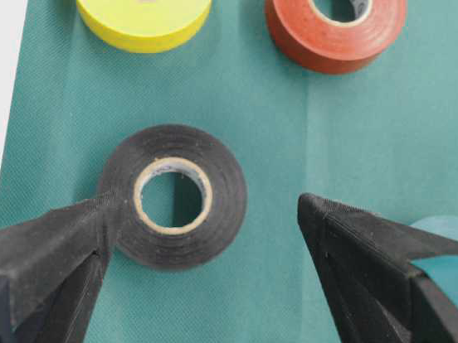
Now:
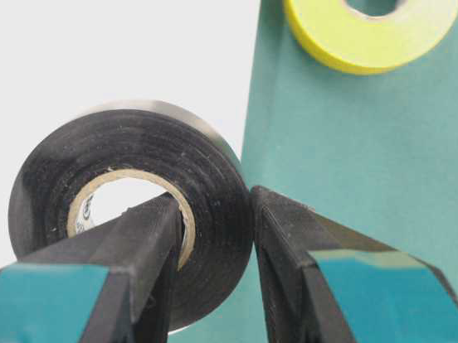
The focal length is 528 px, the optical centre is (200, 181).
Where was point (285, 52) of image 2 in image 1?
[76, 35]
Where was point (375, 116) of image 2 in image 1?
[159, 87]
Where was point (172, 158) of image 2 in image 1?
out of view
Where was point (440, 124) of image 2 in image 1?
[215, 92]
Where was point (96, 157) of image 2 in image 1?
out of view
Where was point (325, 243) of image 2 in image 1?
on the gripper
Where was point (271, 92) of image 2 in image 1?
[66, 68]
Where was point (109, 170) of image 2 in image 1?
out of view
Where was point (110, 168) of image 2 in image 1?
out of view
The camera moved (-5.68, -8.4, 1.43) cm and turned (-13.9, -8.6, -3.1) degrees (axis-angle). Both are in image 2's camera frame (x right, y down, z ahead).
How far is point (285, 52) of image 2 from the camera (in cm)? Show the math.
Same point in image 1: (76, 35)
Lens distortion: small
Corrected for the turn = (76, 35) rotated by (13.9, 8.6, 3.1) degrees = (161, -116)
Shift in y = -116 − 52 = -168 px
Pixels from centre = -116 − 181 = -297 px
Depth = (focal length × move down − pixels from centre × move ahead) ÷ shift = (528 × (-8.4) − (-297) × 1.43) ÷ (-168) = (-4435.2 − (-424.71)) ÷ (-168) = -4010.49 ÷ (-168) = 23.9 cm
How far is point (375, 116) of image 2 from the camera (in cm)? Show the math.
Same point in image 1: (159, 87)
Lens distortion: small
Corrected for the turn = (159, 87) rotated by (13.9, 8.6, 3.1) degrees = (248, -54)
Shift in y = -54 − 116 = -170 px
Pixels from centre = -54 − 181 = -235 px
Depth = (focal length × move down − pixels from centre × move ahead) ÷ shift = (528 × (-8.4) − (-235) × 1.43) ÷ (-170) = (-4435.2 − (-336.05)) ÷ (-170) = -4099.15 ÷ (-170) = 24.1 cm
